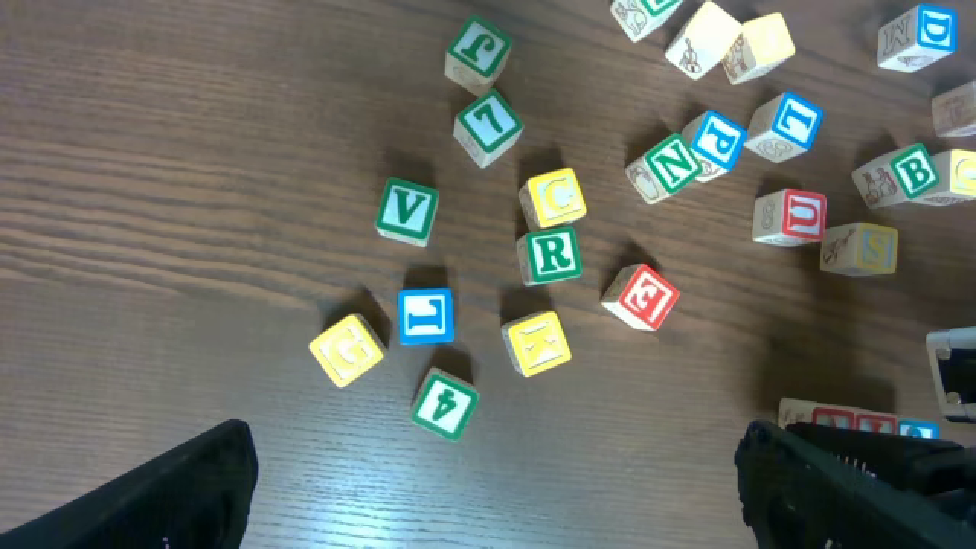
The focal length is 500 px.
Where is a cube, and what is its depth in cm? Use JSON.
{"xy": [346, 349], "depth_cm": 27.1}
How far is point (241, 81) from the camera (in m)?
0.303
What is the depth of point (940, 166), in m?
0.332
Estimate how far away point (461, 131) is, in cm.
29.9
